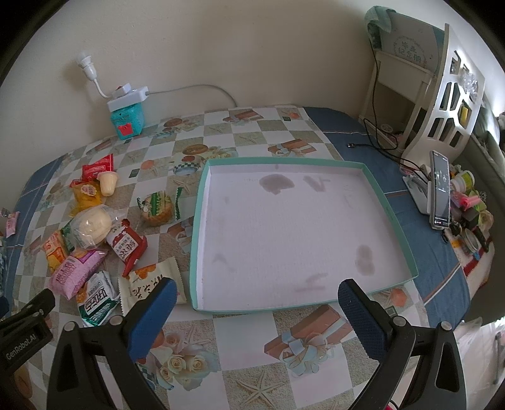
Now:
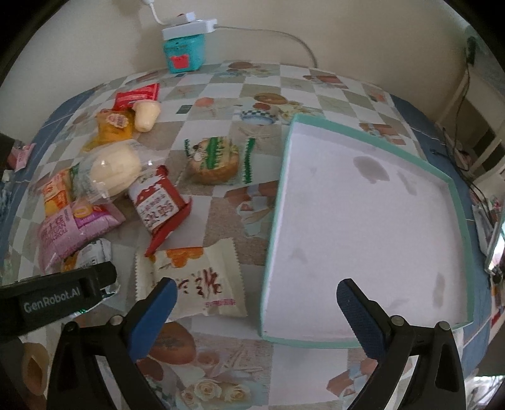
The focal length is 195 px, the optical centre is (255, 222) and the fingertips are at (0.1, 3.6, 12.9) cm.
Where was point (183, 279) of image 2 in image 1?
[147, 285]
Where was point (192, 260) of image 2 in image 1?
[150, 272]
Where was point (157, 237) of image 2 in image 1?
[128, 263]
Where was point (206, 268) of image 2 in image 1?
[159, 275]
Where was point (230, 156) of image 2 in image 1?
[165, 204]
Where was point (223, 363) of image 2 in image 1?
[183, 341]
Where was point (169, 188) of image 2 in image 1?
[131, 232]
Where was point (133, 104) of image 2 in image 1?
[97, 175]
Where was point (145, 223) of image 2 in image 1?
[120, 256]
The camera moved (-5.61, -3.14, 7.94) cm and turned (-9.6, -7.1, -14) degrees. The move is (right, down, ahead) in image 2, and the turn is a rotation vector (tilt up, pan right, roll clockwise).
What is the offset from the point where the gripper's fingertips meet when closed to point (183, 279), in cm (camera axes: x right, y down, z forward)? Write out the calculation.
In image 1: (147, 285)
Lens distortion: large, but it has little effect on this depth
Corrected for the turn = (147, 285) rotated by (9.6, 7.1, 14) degrees = (172, 226)
Shift in y = 226 - 279 = -53 px
Pixels from centre = 226 - 222 = 4 px
Depth = (focal length × move down - pixels from centre × move ahead) / shift = (195 × (-3.14) - 4 × 7.94) / (-53) = (-612.3 - 31.76) / (-53) = -644.06 / (-53) = 12.2 cm
Right of the camera ≈ -4.9 cm
Down from the camera ≈ 3.9 cm
From the fingertips = (right, down, depth) - fingertips = (-4.9, 3.9, 12.2) - (0.1, 3.6, 12.9) = (-5.0, 0.3, -0.7) cm
If I closed now, would that point be between the fingertips? no
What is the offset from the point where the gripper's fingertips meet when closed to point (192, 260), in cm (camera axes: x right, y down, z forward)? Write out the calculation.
In image 1: (150, 272)
Lens distortion: large, but it has little effect on this depth
Corrected for the turn = (150, 272) rotated by (9.6, 7.1, 14) degrees = (176, 215)
Shift in y = 215 - 260 = -45 px
Pixels from centre = 215 - 222 = -7 px
Depth = (focal length × move down - pixels from centre × move ahead) / shift = (195 × (-3.14) - (-7) × 7.94) / (-45) = (-612.3 - (-55.58)) / (-45) = -556.72 / (-45) = 12.4 cm
Right of the camera ≈ -4.3 cm
Down from the camera ≈ 2.6 cm
From the fingertips = (right, down, depth) - fingertips = (-4.3, 2.6, 12.4) - (0.1, 3.6, 12.9) = (-4.4, -1.0, -0.5) cm
If I closed now, would that point be between the fingertips? maybe
